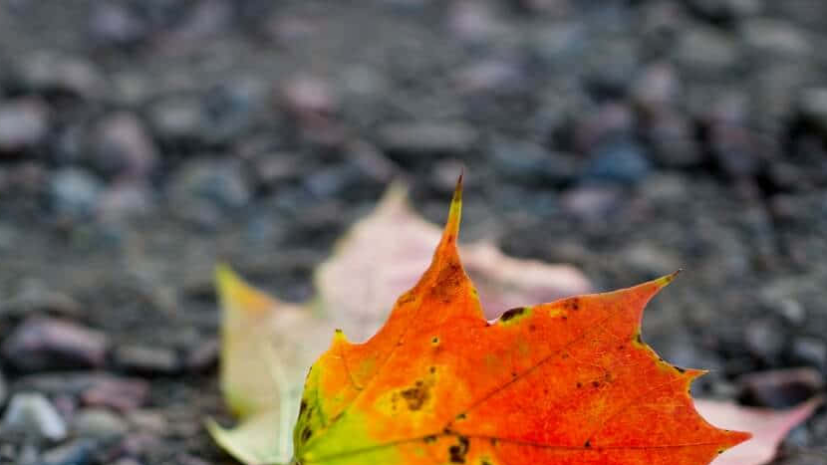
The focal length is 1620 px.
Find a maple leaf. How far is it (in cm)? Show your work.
Position in the image: (512, 405)
Endpoints: (311, 372), (742, 438)
Size in pixels = √((742 − 311)² + (438 − 372)²) = 436 px
Real size ≈ 8.6 cm
Depth = focal length × real size / size in pixels = 1620 × 8.6 / 436 = 32.0 cm
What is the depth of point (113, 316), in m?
0.437
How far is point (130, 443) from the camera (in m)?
0.378
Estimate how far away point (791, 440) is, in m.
0.376
